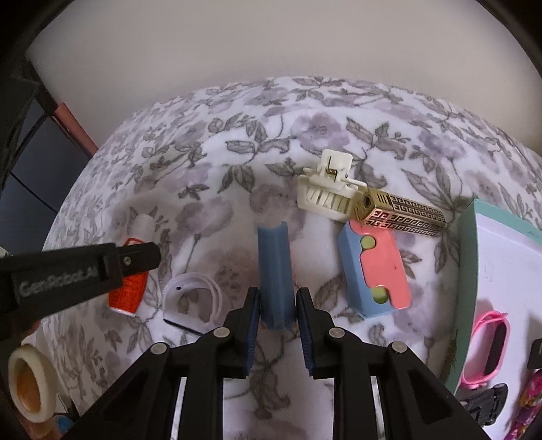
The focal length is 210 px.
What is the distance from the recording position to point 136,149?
33.3 cm

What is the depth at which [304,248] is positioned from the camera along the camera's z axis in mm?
161

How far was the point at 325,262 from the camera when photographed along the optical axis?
153 mm

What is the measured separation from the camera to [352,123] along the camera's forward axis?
21.0 cm

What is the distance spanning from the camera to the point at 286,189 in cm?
19.0

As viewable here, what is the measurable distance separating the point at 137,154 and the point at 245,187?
0.958 feet

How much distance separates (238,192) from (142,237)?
103mm

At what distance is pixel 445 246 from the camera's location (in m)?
0.131

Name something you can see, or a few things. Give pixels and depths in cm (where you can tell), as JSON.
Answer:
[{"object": "gold patterned lighter", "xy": [407, 216], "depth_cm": 11.6}, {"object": "tape roll", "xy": [26, 382]}, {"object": "pink watch", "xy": [495, 344]}, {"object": "blue-and-pink box", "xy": [379, 271], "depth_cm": 12.1}, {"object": "blue case", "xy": [275, 264], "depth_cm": 11.1}, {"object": "white band", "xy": [192, 298]}]

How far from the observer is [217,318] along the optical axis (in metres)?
0.138

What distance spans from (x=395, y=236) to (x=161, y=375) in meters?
0.171

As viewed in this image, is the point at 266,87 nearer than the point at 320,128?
No

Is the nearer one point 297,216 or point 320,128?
point 297,216

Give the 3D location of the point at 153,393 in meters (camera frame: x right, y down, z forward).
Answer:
(-0.035, 0.045, 0.040)

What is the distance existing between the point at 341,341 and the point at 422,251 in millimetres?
118

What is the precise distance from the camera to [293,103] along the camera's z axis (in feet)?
0.854

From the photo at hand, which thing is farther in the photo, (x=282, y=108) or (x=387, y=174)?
(x=282, y=108)

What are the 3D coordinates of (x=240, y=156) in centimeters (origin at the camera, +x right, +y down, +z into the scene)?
(-4.0, -9.4, 22.6)
